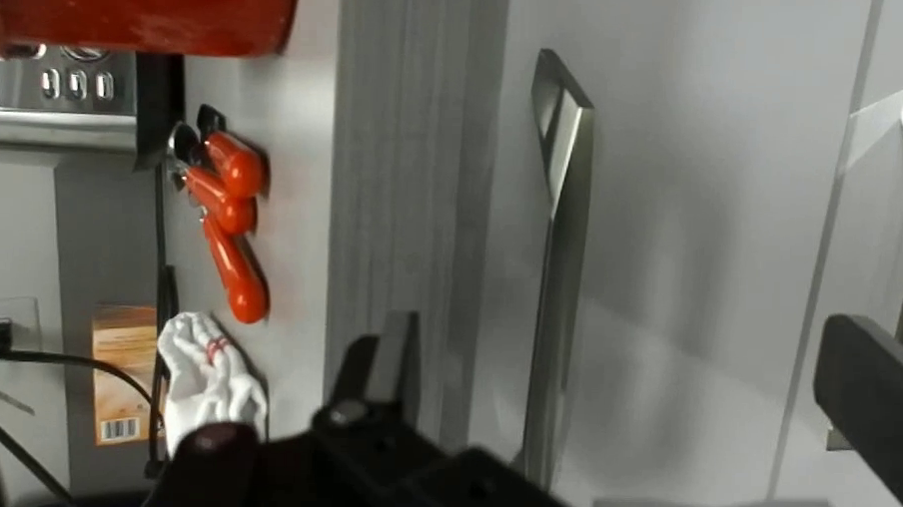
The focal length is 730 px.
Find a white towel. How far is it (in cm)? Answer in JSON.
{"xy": [217, 391], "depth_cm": 28.0}
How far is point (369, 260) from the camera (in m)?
0.20
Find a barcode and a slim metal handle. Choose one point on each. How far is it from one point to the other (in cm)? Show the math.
Barcode: at (119, 429), depth ≈ 81.3 cm
Slim metal handle: at (558, 100), depth ≈ 23.3 cm
Difference across the image ≈ 48.8 cm
Depth difference = 81.3 − 23.3 = 58.0 cm
Distance = √(difference across the image² + depth difference²) = √(48.8² + 58.0²) = 75.8 cm
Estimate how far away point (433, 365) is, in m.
0.23
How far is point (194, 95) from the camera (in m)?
0.49
